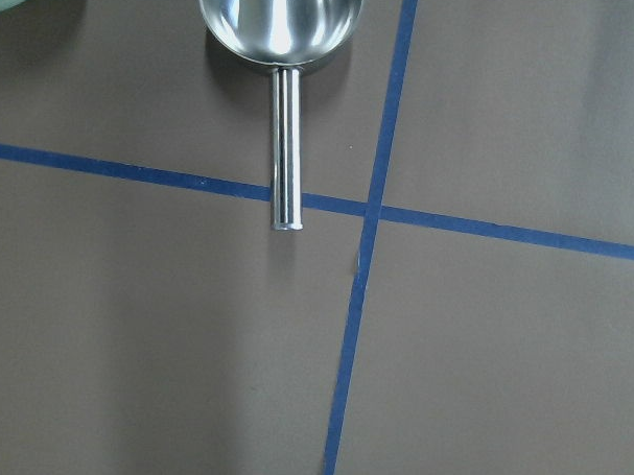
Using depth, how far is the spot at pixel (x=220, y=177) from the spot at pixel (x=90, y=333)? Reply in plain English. Around 5.6 in.
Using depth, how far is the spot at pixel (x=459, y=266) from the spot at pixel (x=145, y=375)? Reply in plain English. Around 9.2 in.
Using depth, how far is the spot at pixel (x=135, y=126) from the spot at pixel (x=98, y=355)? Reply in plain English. Around 6.3 in.
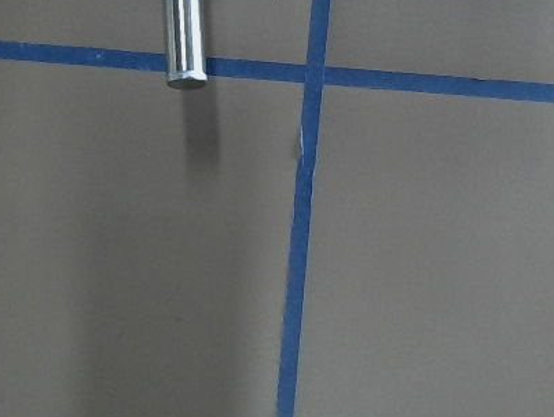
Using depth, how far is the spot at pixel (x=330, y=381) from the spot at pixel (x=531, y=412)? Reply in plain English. Around 4.3 in.
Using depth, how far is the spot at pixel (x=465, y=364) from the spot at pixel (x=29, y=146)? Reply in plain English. Around 10.4 in.
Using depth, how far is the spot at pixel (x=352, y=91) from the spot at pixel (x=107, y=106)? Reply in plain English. Around 5.3 in.
